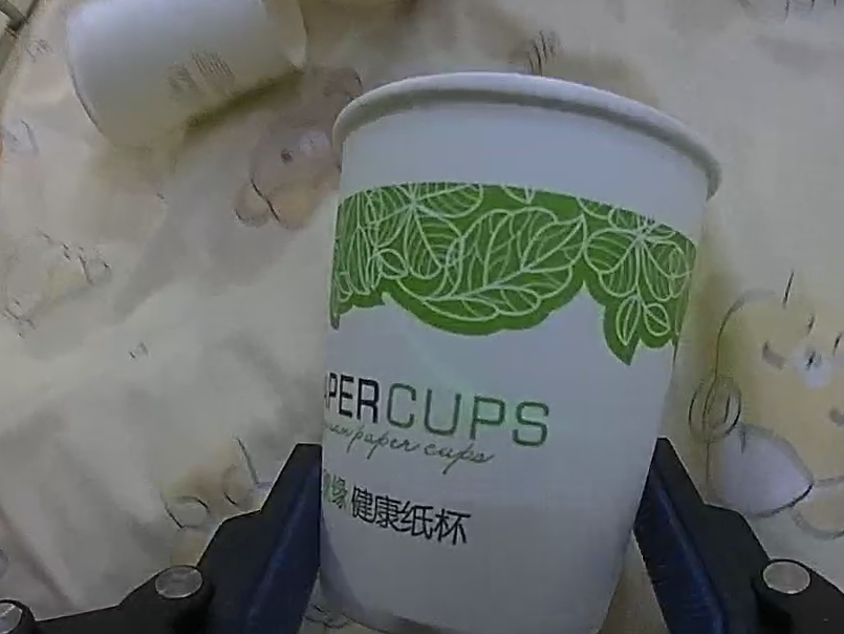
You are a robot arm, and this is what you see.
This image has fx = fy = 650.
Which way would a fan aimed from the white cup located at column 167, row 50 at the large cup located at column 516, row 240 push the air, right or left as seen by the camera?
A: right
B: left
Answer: A
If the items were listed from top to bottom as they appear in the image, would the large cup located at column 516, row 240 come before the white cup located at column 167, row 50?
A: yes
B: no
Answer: B
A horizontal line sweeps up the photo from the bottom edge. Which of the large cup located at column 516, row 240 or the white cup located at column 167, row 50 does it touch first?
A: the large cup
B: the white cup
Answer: A
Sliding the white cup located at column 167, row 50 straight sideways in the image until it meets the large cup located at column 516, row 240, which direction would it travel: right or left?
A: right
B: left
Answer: A
